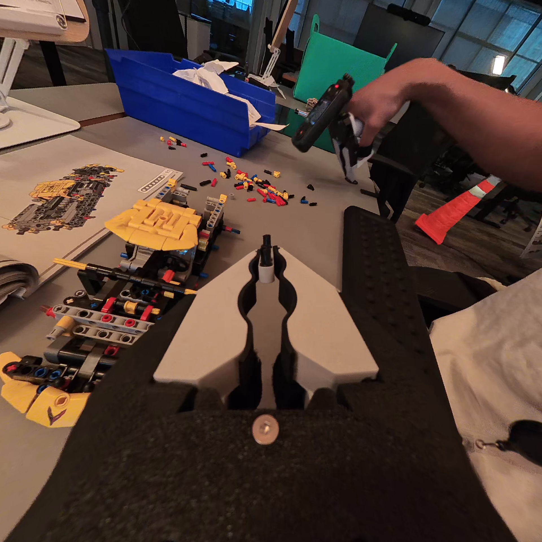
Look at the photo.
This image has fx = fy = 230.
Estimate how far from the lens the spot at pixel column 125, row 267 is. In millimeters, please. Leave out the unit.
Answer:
204
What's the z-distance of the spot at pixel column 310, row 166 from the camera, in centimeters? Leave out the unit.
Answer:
57.1
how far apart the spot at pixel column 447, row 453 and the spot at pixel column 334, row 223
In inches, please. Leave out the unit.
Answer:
15.0
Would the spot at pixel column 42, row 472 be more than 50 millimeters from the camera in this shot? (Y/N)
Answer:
Y
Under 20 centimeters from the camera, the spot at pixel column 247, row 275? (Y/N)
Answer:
Y
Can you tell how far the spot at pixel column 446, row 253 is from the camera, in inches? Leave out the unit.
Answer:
77.8
